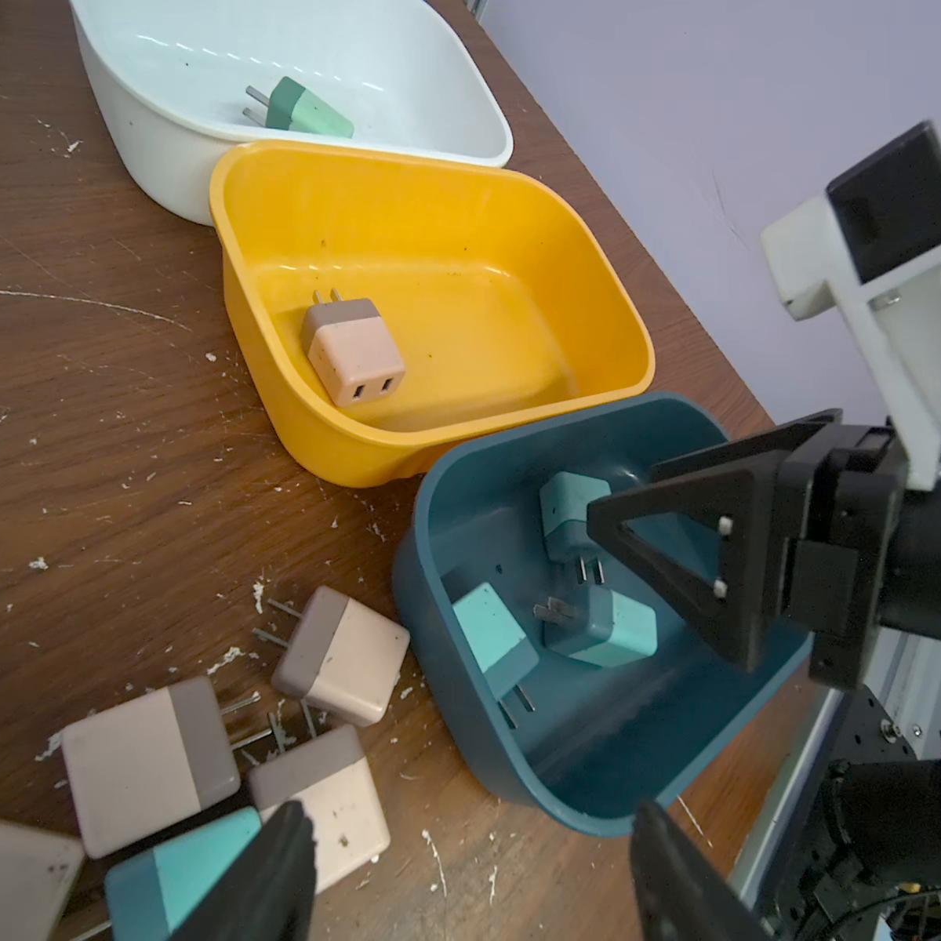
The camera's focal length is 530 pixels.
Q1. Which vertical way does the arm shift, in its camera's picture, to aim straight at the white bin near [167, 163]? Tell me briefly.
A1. Up.

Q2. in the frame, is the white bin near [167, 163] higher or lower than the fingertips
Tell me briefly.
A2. In the frame, the white bin near [167, 163] appears higher than the fingertips.

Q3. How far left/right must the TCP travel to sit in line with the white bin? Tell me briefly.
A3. It comes to 14.7cm to the left.

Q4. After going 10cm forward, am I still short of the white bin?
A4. Yep.

